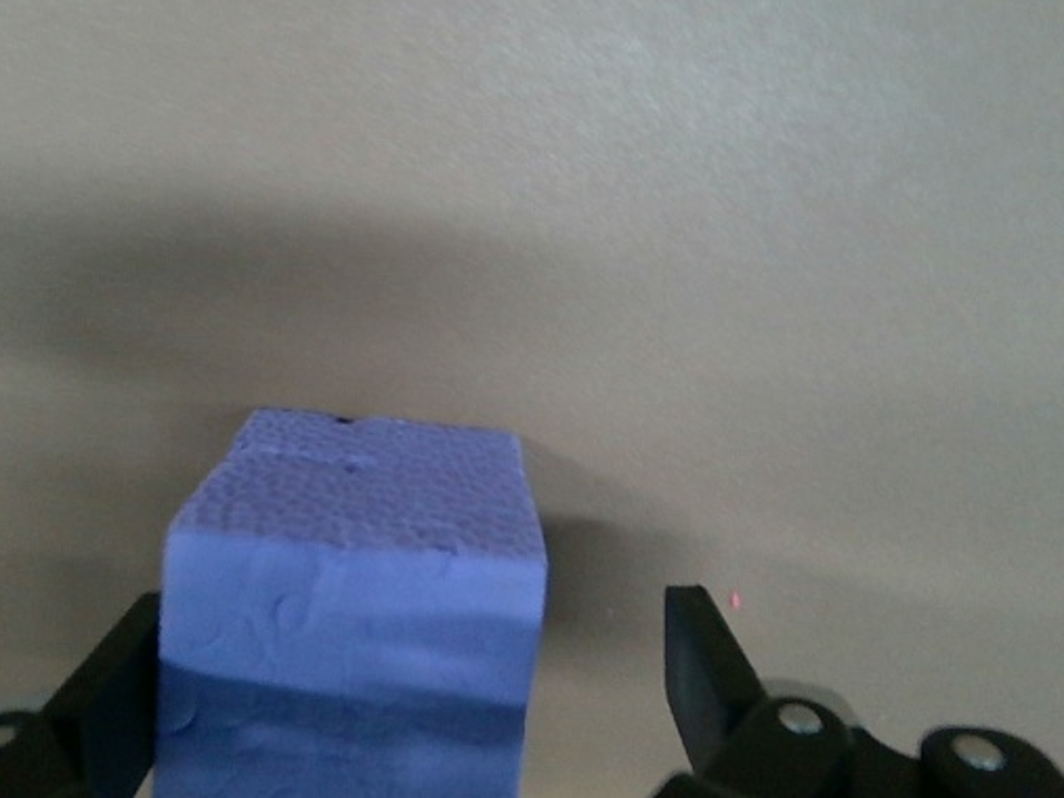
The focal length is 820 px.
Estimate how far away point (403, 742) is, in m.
0.127
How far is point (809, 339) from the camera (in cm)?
17.6
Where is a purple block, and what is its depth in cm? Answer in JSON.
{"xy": [357, 563], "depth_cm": 12.4}
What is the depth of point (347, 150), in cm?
16.6
